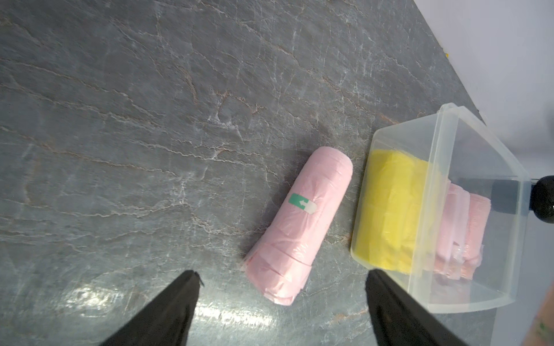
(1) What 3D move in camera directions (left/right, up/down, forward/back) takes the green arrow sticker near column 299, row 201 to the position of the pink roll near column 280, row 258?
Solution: 1.8 cm to the left, 4.3 cm down and 1.8 cm back
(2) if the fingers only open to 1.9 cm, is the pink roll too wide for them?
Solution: yes
